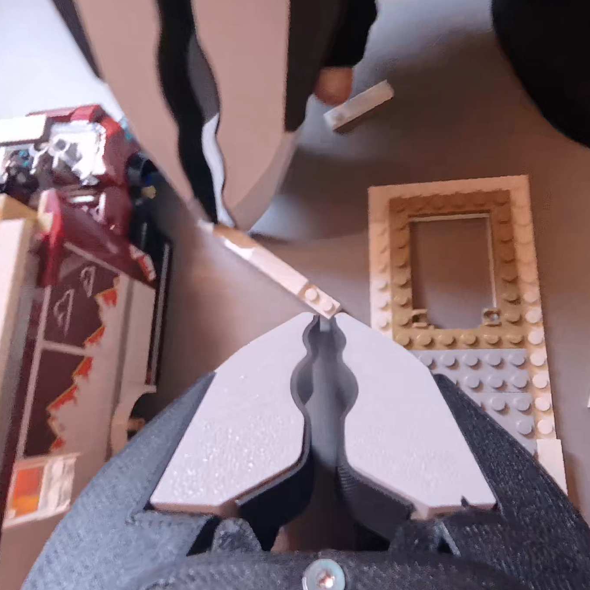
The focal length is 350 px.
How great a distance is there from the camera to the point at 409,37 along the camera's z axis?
0.18 meters

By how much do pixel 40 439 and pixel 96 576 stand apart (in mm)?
65

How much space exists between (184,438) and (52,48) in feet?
0.85

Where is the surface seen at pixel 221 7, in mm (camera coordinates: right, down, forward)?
(-17, -72, 104)

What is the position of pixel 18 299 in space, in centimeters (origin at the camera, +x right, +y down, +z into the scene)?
(-7.3, 0.3, 10.3)

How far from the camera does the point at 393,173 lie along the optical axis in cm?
16.2

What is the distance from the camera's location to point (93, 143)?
149mm

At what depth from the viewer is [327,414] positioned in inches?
5.29

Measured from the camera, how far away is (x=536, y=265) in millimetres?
131

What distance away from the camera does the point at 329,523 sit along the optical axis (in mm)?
120

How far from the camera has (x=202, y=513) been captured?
59mm

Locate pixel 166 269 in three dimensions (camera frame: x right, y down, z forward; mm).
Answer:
(-56, -9, 168)

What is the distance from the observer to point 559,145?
148 mm

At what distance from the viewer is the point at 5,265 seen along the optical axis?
10.3cm

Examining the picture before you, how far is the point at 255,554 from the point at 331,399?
0.295ft
